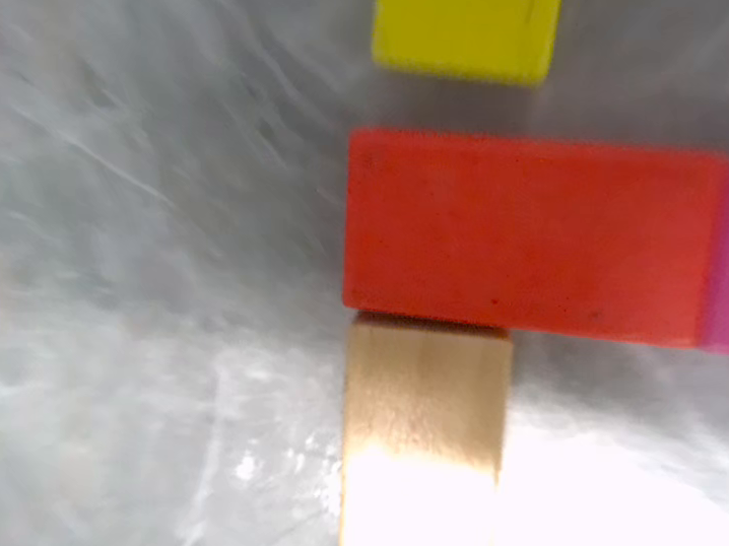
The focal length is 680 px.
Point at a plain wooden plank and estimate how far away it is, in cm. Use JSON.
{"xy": [428, 378], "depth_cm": 12.1}
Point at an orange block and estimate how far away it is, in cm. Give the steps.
Location: (517, 233)
Edge pixels: (347, 221), (714, 251)
Size in the image = sqrt((714 - 347)^2 + (251 - 221)^2) = 368 px
Physical size ≈ 5.8 cm
Distance from the camera = focal length * physical size / size in the image = 680 * 5.8 / 368 = 10.7 cm
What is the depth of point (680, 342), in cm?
11.1
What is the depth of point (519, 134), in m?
0.124
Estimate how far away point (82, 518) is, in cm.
15.9
